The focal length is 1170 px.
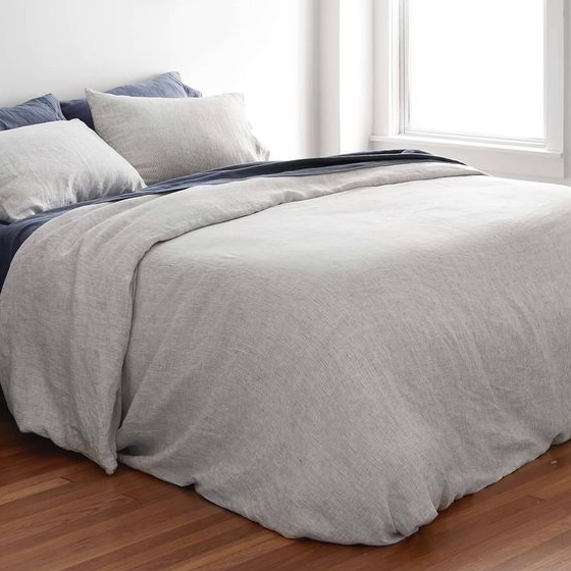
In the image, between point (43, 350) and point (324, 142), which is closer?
point (43, 350)

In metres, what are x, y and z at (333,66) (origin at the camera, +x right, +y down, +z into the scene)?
(0.24, -1.07, 5.75)

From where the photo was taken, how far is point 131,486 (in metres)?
3.13

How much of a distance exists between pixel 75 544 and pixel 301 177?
157 cm

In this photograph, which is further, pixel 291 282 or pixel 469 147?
pixel 469 147

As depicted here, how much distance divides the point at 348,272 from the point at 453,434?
484 mm

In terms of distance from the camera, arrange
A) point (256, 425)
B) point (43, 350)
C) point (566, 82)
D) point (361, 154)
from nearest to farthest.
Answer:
1. point (256, 425)
2. point (43, 350)
3. point (361, 154)
4. point (566, 82)

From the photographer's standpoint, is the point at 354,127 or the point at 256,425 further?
the point at 354,127

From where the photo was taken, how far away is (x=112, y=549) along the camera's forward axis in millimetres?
2751

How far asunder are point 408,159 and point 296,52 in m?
1.66

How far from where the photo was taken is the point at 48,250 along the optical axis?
344 cm

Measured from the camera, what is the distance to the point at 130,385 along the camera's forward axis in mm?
3220

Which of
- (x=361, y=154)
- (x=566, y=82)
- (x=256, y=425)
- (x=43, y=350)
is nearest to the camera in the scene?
(x=256, y=425)

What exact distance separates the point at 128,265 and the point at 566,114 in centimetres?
267

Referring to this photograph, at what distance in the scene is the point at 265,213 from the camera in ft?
11.5

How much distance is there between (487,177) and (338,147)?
1.79 meters

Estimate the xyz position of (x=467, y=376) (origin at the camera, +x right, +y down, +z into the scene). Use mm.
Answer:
(461, 231, 2980)

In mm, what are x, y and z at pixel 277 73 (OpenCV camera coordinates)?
(-37, -1012, 5610)

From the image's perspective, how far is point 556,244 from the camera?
11.2 feet

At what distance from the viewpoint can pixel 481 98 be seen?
557 centimetres

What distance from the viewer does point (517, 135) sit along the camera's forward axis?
5.45m

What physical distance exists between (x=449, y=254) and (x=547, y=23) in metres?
2.33

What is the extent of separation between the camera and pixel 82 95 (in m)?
4.79
